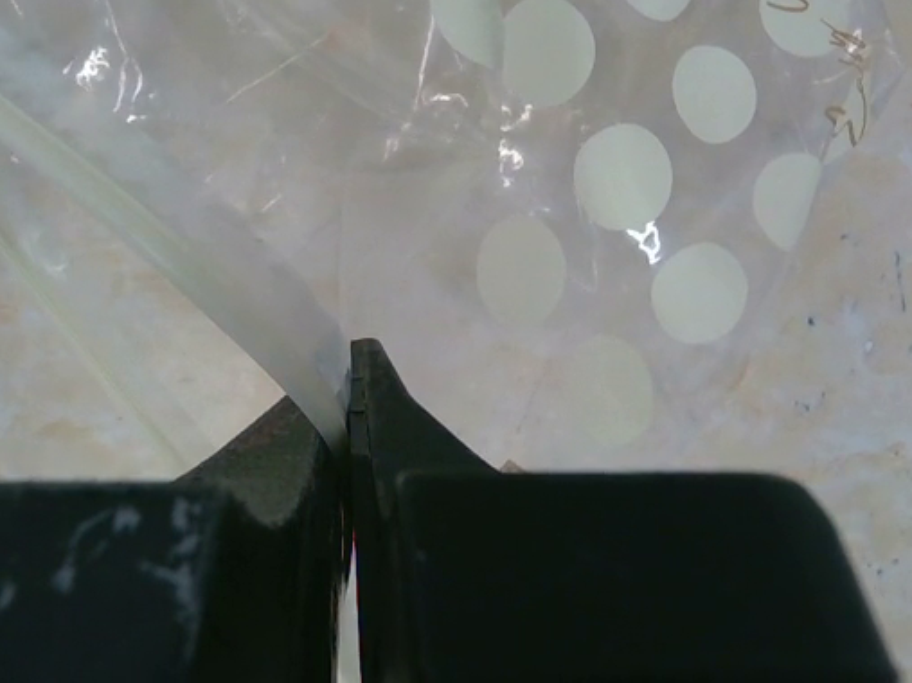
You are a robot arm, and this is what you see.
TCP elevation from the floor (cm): 12
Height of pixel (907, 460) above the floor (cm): 0
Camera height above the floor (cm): 27
